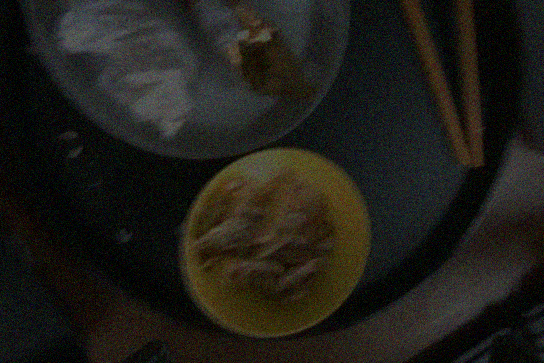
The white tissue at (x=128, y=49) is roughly 0.053 meters across.
